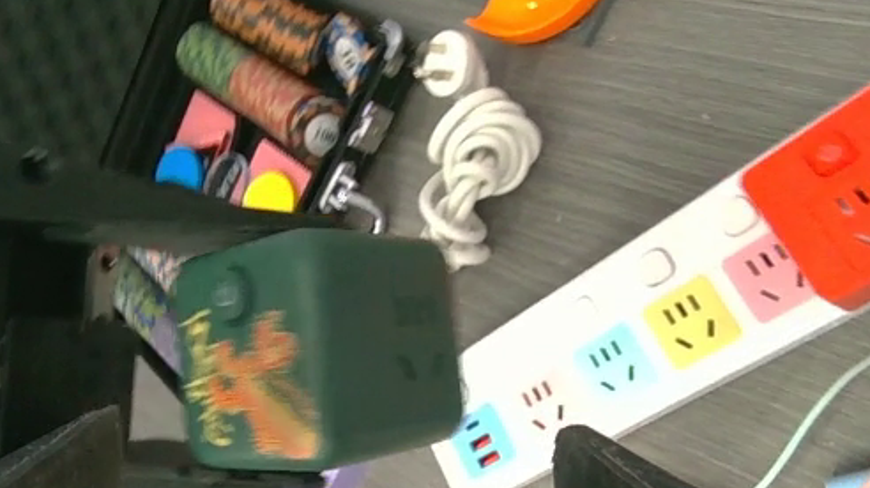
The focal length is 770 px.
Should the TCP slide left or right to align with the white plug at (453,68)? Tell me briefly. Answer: From the hand's current position, the white plug at (453,68) is to the right.
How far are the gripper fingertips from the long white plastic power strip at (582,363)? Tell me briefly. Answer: Measured from the fingertips, the long white plastic power strip at (582,363) is 26.5 centimetres away.
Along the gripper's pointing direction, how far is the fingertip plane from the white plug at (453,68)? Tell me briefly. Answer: The approach-axis offset between the TCP and the white plug at (453,68) is 30.4 centimetres.
